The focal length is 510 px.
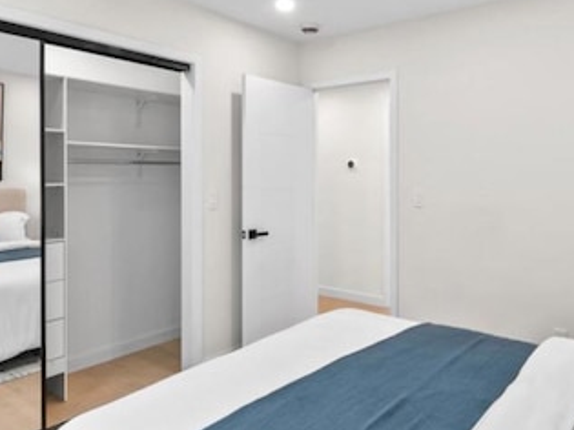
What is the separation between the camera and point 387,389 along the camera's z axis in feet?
5.81

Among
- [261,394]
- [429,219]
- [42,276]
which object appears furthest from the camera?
[429,219]

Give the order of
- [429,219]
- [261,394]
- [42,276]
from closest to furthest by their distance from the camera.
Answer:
[261,394]
[42,276]
[429,219]

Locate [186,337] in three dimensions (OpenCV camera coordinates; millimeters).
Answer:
(-646, 804, 3559)

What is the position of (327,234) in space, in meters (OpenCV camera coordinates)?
(0.49, 0.20, 5.88)

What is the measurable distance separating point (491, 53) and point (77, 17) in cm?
252

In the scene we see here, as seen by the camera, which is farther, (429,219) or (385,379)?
(429,219)

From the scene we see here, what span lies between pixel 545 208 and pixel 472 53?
3.73 ft

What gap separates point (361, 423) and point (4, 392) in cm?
211

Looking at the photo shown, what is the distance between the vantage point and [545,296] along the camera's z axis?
10.1 feet

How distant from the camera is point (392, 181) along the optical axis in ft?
12.4

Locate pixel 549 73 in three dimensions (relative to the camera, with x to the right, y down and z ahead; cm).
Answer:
(164, -88, 298)

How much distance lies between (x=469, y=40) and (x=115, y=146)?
2.50 meters

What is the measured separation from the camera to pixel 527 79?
3076mm

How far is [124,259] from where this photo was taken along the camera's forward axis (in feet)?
12.7

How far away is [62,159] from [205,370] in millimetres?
1652

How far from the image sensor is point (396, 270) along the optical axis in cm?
377

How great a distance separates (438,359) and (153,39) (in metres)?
2.47

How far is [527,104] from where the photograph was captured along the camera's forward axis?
10.1 ft

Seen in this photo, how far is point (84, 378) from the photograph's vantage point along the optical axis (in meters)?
3.57

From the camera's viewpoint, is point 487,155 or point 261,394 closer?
point 261,394

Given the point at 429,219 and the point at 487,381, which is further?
the point at 429,219

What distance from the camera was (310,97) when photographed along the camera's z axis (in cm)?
420
